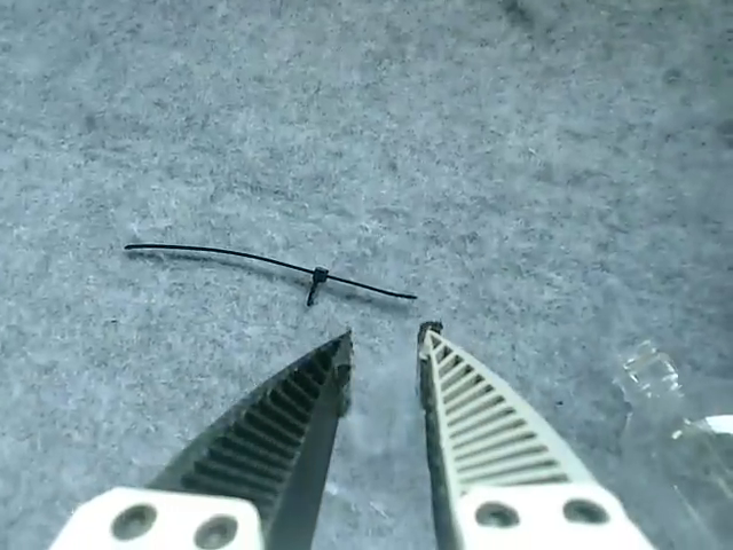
Input: What distance is the spot at pixel (700, 372) from the camera at? A rough figure will do.
Output: 16cm.
Input: More than 40cm between the camera and the spot at pixel (621, 366)? (Y/N)
Output: N.
Input: how far the spot at pixel (362, 244) from the spot at pixel (228, 352)
A rough figure will do.
Output: 6cm.
Input: Distance from the spot at pixel (700, 372) to the spot at pixel (530, 507)? A rough figure will do.
Output: 12cm.
Input: Does the spot at pixel (530, 507) lie beyond 16cm of the camera? (Y/N)
Output: N.
Input: From where this photo was taken, how far away is the spot at pixel (228, 352)? A rough figure will do.
Output: 18cm.
Input: What's the camera's distance to the spot at pixel (46, 185)? A rough figure will do.
Output: 21cm.
Input: I want to know how far the spot at pixel (362, 244) is from the camera. A rough figure will do.
Output: 19cm.
